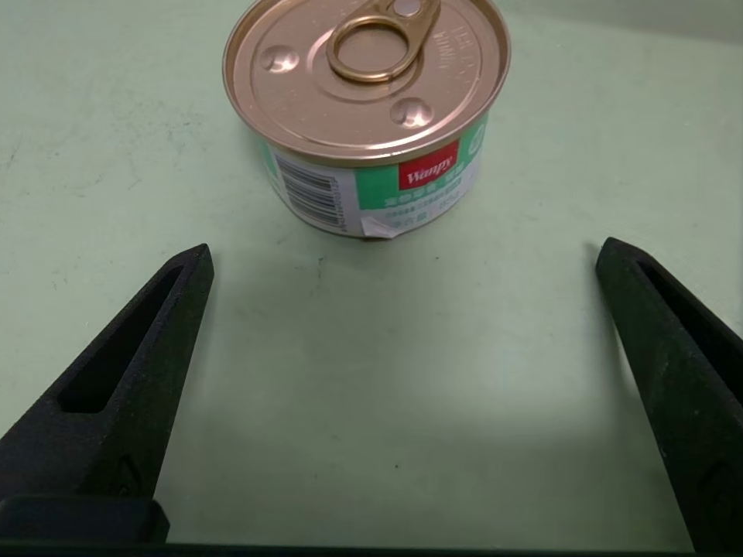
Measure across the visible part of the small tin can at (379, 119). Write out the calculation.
Real span ≈ 5.5 cm
Edge pixels: (243, 119), (486, 119)
Span in pixels = 486 − 243 = 243 px
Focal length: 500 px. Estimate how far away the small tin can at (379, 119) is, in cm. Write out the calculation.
Depth = focal length × real span / span in pixels = 500 × 5.5 / 243 = 11.3 cm
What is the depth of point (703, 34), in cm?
16.5
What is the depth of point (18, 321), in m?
0.135
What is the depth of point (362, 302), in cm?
13.0
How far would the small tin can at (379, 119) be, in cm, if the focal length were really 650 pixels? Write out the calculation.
Depth = focal length × real span / span in pixels = 650 × 5.5 / 243 = 14.7 cm
